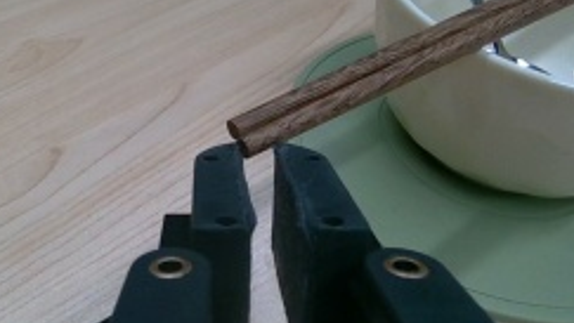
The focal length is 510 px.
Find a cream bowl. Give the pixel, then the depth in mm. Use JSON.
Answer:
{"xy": [535, 147], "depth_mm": 156}

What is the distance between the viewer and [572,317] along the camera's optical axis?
0.170 meters

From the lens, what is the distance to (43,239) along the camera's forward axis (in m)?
0.166

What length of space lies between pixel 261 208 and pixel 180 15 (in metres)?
0.134

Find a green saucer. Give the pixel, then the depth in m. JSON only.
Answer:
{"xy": [535, 279], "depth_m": 0.177}

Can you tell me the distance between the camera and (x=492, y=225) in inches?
7.44

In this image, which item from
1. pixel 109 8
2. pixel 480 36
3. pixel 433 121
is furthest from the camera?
pixel 109 8

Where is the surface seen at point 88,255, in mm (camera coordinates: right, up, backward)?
(-66, -32, -164)

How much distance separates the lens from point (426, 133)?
0.181m

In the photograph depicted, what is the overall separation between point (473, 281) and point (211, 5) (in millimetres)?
191

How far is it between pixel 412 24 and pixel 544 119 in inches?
1.68

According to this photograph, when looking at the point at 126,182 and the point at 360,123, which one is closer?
the point at 126,182

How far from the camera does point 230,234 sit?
0.251 feet

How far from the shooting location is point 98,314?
0.151 m

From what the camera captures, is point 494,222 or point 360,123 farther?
point 360,123

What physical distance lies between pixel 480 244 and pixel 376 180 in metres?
0.040

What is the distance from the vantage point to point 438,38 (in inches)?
4.56

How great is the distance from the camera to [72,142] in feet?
0.649

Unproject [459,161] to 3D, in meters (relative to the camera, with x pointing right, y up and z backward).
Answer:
(0.056, 0.000, -0.180)
